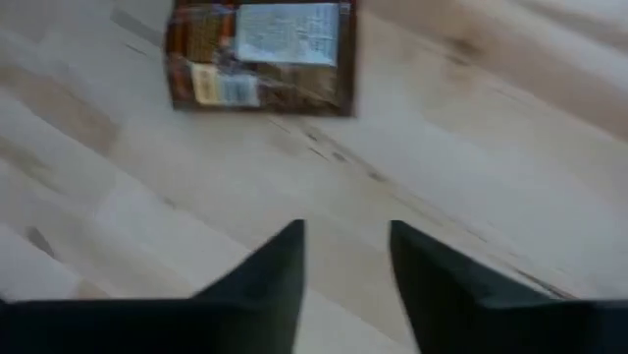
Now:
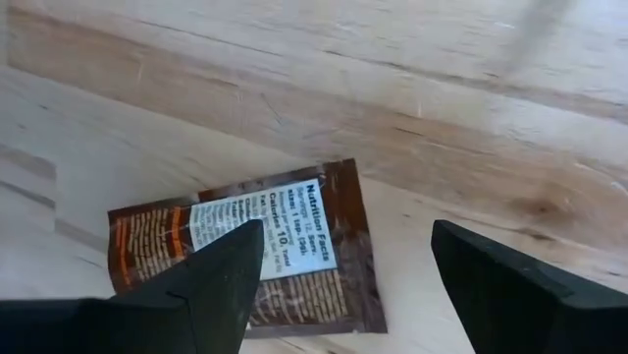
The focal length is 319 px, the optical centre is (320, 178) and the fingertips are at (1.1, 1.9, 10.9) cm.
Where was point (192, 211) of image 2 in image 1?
[241, 8]
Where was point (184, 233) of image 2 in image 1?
[232, 23]
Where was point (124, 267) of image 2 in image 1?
[179, 46]
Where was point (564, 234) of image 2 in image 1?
[475, 62]
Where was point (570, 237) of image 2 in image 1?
[478, 64]
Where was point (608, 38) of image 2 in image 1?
out of view
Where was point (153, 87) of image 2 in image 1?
out of view
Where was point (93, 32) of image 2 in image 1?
out of view
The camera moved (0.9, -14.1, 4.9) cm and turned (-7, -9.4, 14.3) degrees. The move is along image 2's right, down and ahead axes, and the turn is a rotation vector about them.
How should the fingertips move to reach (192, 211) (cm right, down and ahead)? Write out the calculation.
Same point in image 1: (241, 8)
Lens distortion: small
With the camera's turn undone = (241, 8) rotated by (7, 9.4, -14.3) degrees = (245, -18)
Disparity in y = -18 − 211 = -229 px
Pixels from centre = -18 − 178 = -196 px
Depth = (focal length × move down − pixels from centre × move ahead) / disparity = (319 × (-14.1) − (-196) × 4.9) / (-229) = (-4497.9 − (-960.4)) / (-229) = -3537.5 / (-229) = 15.4 cm
Right of the camera = (x − centre x) × depth / focal length = (192 − 320) × 15.4 / 319 = -6.2 cm
Down from the camera = (y − centre y) × depth / focal length = (211 − 178) × 15.4 / 319 = 1.6 cm
From the fingertips = (right, down, depth) − fingertips = (-6.2, 1.6, 15.4) − (1.1, 1.9, 10.9) = (-7.3, -0.3, 4.5) cm
Between the fingers? no
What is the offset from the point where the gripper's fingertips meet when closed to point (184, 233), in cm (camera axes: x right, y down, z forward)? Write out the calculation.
Same point in image 1: (232, 23)
Lens distortion: small
With the camera's turn undone = (232, 23) rotated by (7, 9.4, -14.3) degrees = (241, 1)
Disparity in y = 1 − 233 = -232 px
Pixels from centre = 1 − 178 = -177 px
Depth = (focal length × move down − pixels from centre × move ahead) / disparity = (319 × (-14.1) − (-177) × 4.9) / (-232) = (-4497.9 − (-867.3)) / (-232) = -3630.6 / (-232) = 15.6 cm
Right of the camera = (x − centre x) × depth / focal length = (184 − 320) × 15.6 / 319 = -6.7 cm
Down from the camera = (y − centre y) × depth / focal length = (233 − 178) × 15.6 / 319 = 2.7 cm
From the fingertips = (right, down, depth) − fingertips = (-6.7, 2.7, 15.6) − (1.1, 1.9, 10.9) = (-7.8, 0.8, 4.7) cm
Between the fingers? no
